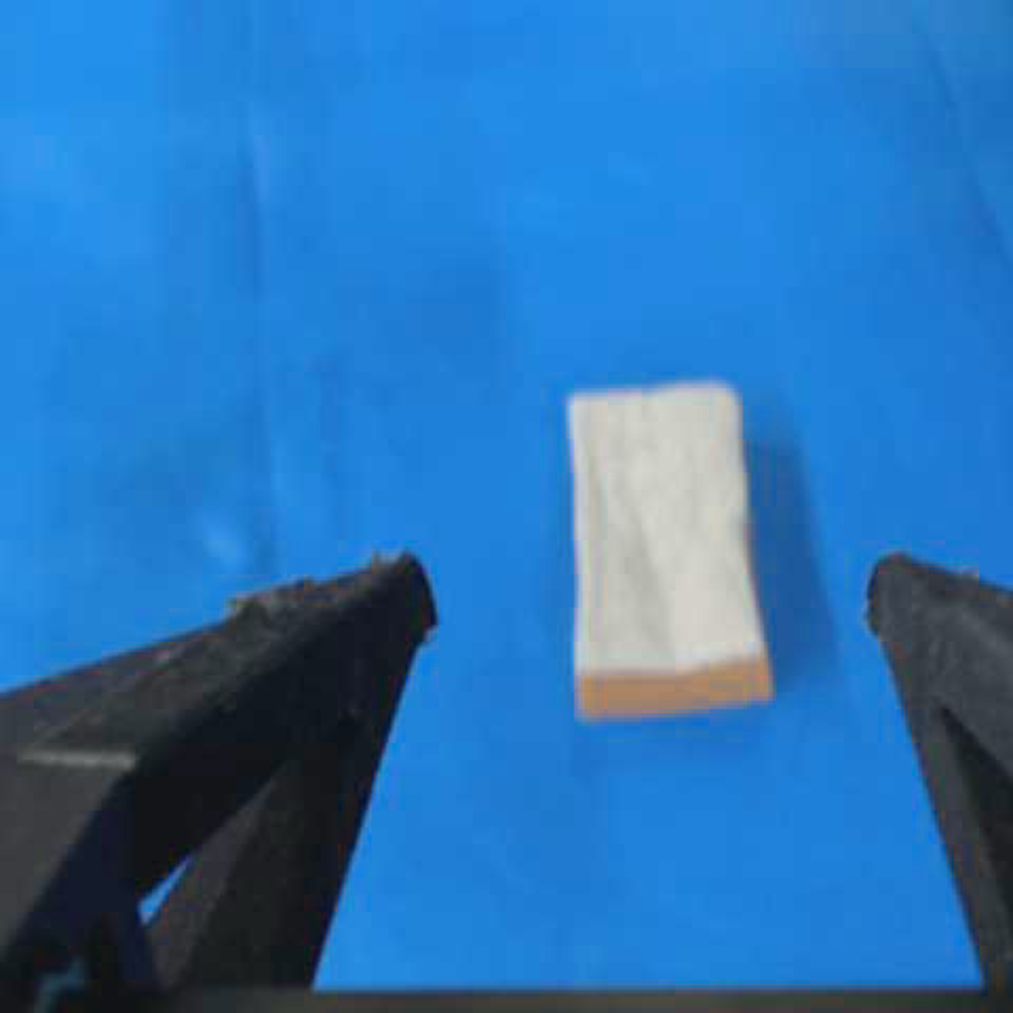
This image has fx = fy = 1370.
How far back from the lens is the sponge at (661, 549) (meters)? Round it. roughly 0.43 meters
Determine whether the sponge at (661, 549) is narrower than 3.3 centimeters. no
